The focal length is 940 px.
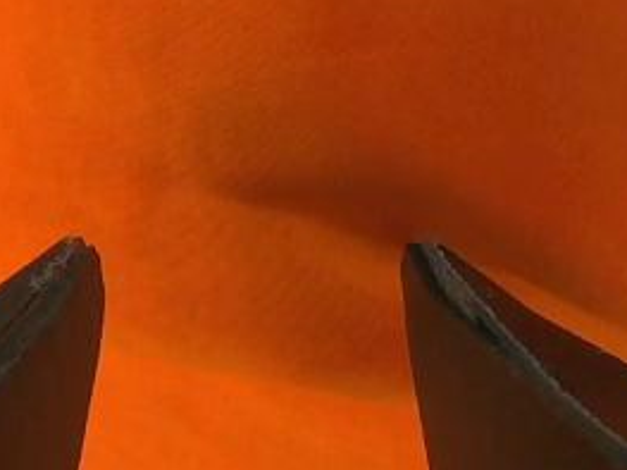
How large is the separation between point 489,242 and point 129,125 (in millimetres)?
69

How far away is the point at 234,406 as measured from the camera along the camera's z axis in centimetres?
20.8

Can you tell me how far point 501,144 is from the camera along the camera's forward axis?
0.159 m

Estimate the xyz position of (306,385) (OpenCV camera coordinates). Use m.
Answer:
(-0.002, 0.031, 0.200)

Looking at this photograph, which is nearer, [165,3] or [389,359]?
[165,3]

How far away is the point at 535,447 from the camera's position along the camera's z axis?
0.084 meters

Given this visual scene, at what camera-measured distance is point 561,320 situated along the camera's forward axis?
0.171 m

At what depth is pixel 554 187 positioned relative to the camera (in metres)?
0.161

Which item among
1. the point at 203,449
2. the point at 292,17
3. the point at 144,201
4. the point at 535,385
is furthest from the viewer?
the point at 203,449

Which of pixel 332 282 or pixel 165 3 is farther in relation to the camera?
pixel 332 282

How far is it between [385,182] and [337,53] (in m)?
0.025

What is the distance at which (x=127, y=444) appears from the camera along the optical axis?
0.224 meters

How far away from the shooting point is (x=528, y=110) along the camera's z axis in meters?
0.155

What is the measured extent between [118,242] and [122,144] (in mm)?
21

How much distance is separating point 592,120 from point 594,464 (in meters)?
0.094

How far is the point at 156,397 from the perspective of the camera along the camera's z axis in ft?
0.697

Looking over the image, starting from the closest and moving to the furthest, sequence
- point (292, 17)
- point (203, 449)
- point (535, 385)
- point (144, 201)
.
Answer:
1. point (535, 385)
2. point (292, 17)
3. point (144, 201)
4. point (203, 449)

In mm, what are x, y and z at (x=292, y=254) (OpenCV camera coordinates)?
(-4, 3, 182)

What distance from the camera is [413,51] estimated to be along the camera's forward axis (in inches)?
6.10

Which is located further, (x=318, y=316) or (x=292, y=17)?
(x=318, y=316)

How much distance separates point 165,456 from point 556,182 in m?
0.115

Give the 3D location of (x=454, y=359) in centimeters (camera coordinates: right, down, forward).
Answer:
(1.7, 1.5, 11.5)
